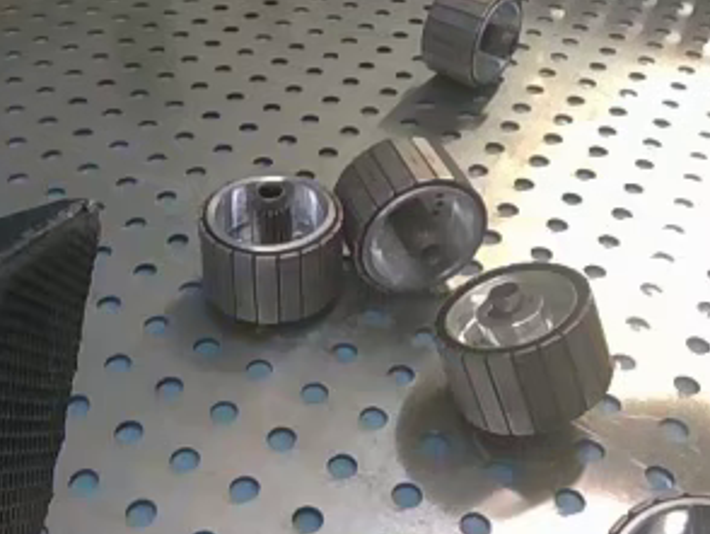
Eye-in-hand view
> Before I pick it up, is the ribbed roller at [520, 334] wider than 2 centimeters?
yes
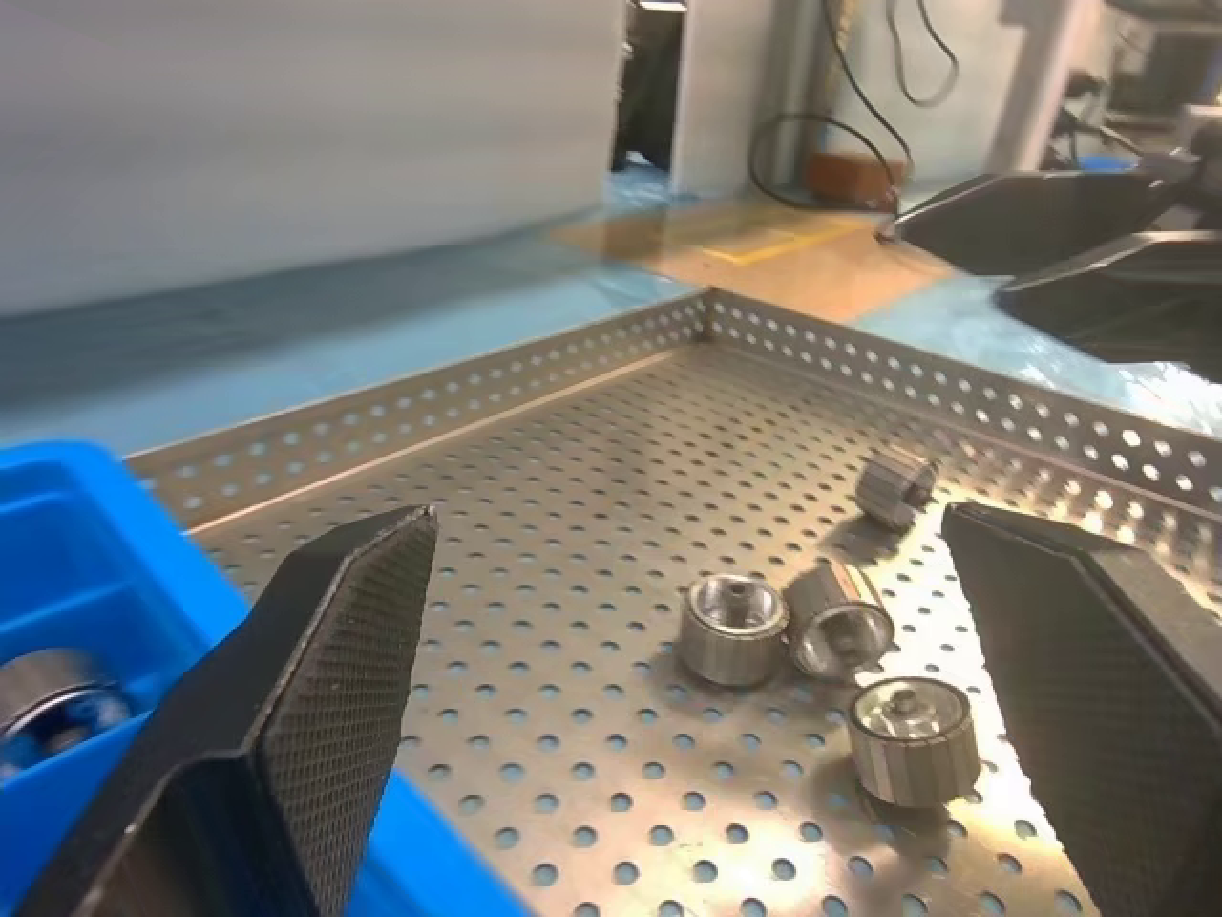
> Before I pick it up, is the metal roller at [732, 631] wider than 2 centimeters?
yes
